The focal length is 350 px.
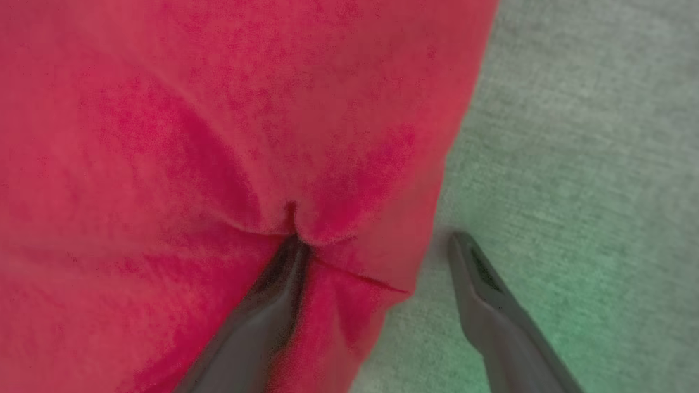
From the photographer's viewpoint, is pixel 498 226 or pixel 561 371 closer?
pixel 561 371

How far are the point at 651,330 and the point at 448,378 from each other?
54 mm

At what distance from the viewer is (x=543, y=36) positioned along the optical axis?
78 millimetres

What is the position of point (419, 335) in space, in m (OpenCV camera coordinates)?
(0.020, 0.039, 0.099)

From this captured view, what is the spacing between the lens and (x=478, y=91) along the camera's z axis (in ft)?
0.270

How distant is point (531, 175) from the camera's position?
0.083 meters

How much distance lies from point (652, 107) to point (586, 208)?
0.028 metres

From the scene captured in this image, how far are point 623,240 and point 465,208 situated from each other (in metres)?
0.039

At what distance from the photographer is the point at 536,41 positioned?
7.8 cm

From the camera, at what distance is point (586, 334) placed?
0.287 ft

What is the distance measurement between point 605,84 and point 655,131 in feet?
0.055

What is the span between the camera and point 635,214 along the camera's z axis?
8.1 cm

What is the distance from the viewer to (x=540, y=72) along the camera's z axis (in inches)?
3.12

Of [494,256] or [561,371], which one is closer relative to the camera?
[561,371]

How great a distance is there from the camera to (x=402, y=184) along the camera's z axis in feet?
0.272

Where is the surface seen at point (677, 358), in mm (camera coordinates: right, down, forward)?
(85, 42, 85)

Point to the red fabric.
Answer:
(166,105)
